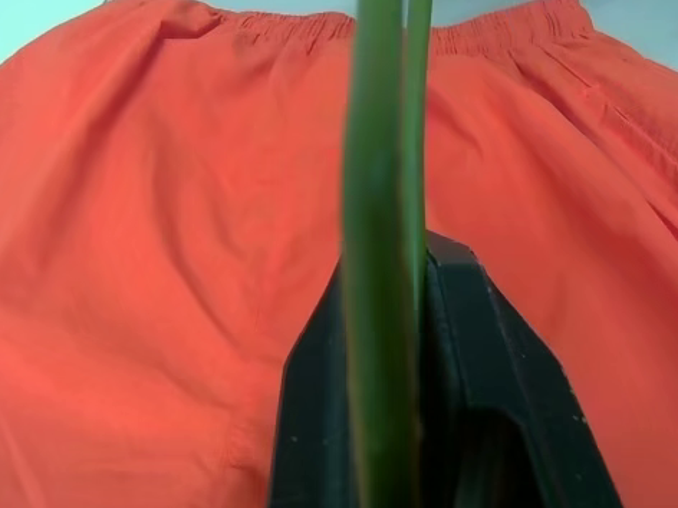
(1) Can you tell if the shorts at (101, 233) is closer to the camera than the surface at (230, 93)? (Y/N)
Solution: Y
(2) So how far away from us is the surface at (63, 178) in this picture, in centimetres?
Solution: Depth: 25 centimetres.
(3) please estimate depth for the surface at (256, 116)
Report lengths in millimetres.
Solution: The camera is 271 millimetres from the surface at (256, 116).
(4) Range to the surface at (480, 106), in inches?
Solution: About 10 inches from the camera.
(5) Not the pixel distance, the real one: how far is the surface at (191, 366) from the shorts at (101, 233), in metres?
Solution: About 0.07 metres apart.
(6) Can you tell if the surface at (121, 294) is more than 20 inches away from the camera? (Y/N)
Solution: N
